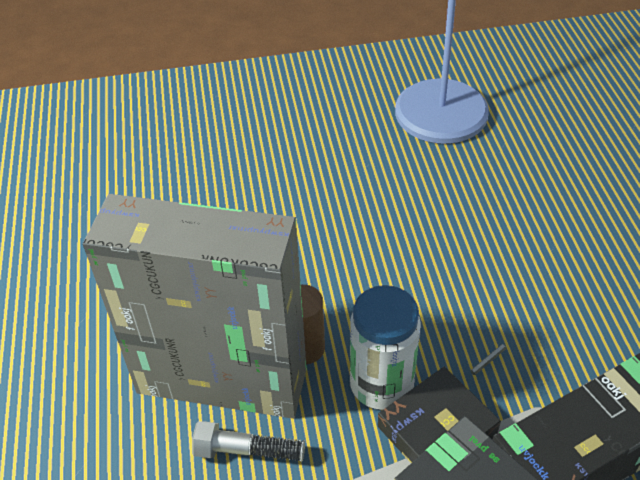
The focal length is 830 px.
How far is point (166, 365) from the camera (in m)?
0.769
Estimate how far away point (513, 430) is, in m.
0.699
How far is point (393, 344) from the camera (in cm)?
72.3
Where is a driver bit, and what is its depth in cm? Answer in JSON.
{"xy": [488, 359], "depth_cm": 83.0}
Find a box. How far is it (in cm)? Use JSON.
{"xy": [433, 414], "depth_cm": 76.6}
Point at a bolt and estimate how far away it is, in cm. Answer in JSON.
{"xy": [242, 443], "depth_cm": 75.5}
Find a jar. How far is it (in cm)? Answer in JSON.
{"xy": [383, 345], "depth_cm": 72.3}
